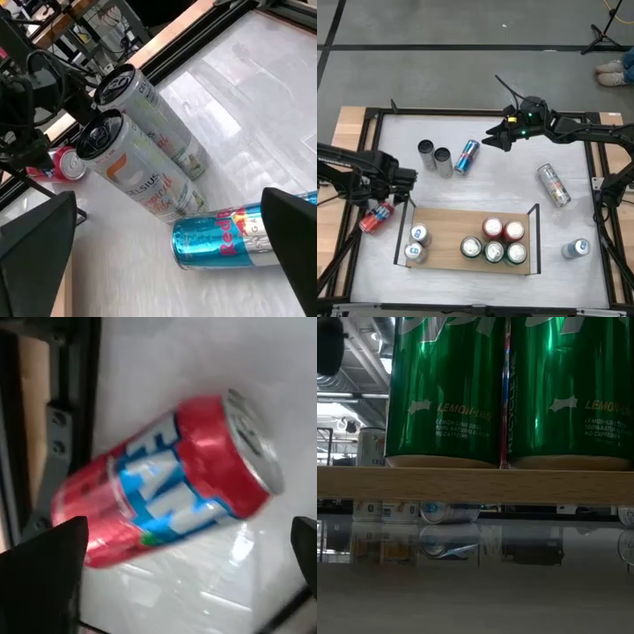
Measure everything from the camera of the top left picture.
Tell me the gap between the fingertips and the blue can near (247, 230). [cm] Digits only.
14.7
